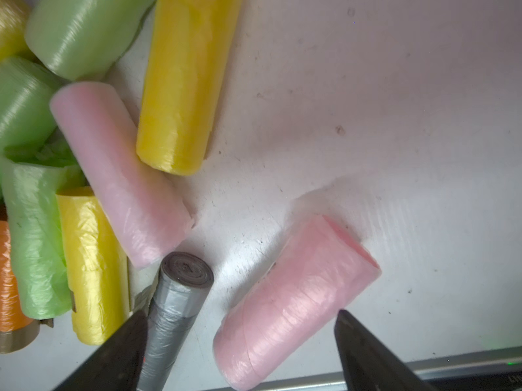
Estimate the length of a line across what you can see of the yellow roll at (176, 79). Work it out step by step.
True size ≈ 4.9 cm
Opposite edges: (146, 73), (219, 89)
Apparent size = √((219 - 146)² + (89 - 73)²) = 75 px
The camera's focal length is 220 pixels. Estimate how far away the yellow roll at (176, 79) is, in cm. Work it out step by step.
Distance = focal length × true size / apparent size = 220 × 4.9 / 75 = 14.4 cm
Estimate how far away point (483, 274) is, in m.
0.16
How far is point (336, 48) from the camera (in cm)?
15.2
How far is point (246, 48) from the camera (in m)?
0.17
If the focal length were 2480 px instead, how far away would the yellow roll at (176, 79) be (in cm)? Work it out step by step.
Distance = focal length × true size / apparent size = 2480 × 4.9 / 75 = 162.0 cm
